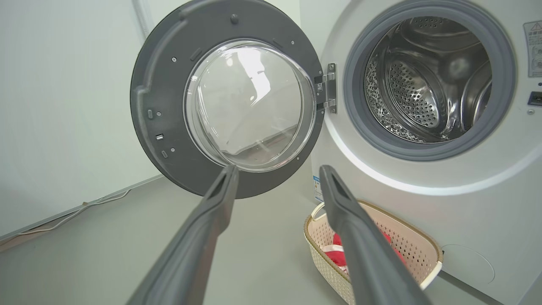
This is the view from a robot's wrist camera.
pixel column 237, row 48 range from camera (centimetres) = 36.3
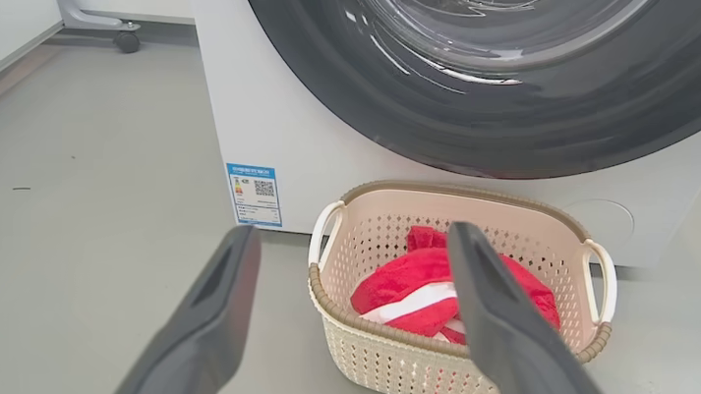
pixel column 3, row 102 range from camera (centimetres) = 96.3
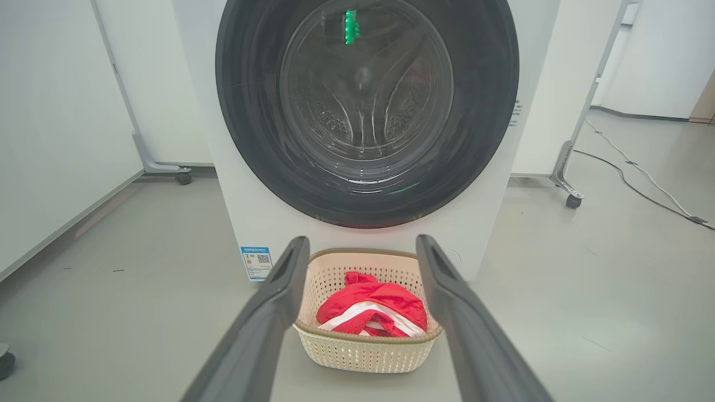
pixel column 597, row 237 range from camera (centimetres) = 86.5
